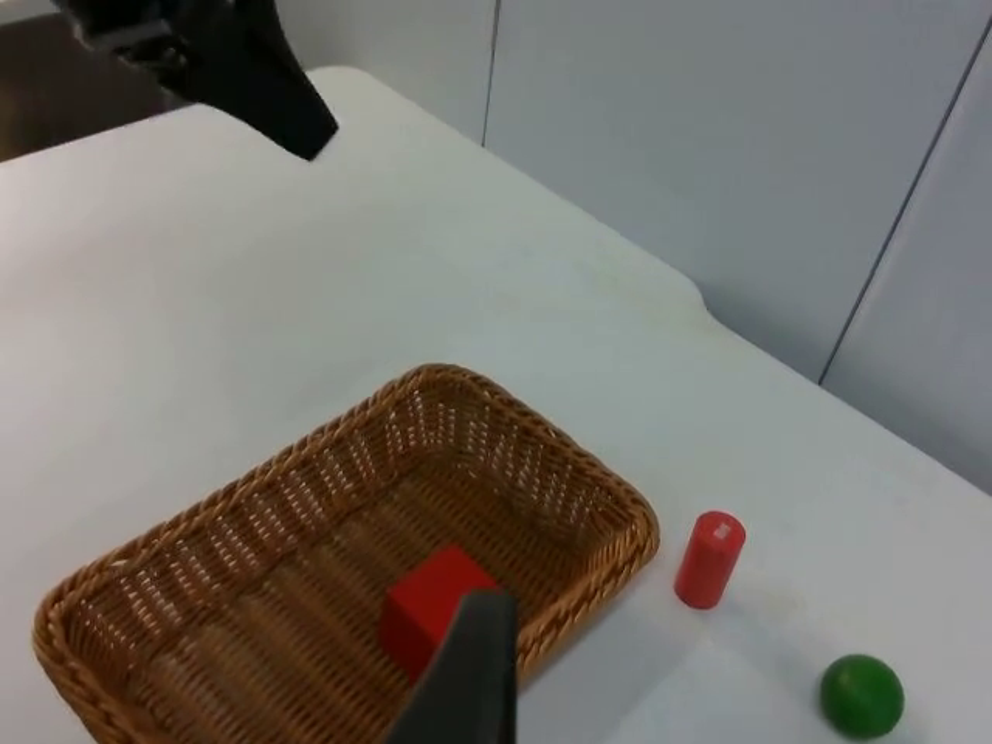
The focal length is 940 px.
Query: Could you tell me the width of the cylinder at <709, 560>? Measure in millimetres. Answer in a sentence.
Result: The cylinder at <709, 560> is approximately 29 millimetres in width.
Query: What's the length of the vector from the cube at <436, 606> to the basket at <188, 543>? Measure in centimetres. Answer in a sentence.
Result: The distance from the cube at <436, 606> to the basket at <188, 543> is 13.8 centimetres.
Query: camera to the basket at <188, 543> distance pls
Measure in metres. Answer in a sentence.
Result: From the viewpoint of this photo, the basket at <188, 543> is 0.506 metres away.
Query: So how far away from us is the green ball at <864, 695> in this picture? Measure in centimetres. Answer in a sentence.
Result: From where the picture was taken, the green ball at <864, 695> is about 51.2 centimetres away.
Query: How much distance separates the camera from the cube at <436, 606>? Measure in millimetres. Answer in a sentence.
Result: The cube at <436, 606> appears at a camera distance of 482 millimetres.
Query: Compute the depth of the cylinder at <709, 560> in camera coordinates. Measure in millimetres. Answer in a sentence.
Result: The distance between the lens and the cylinder at <709, 560> is 550 millimetres.
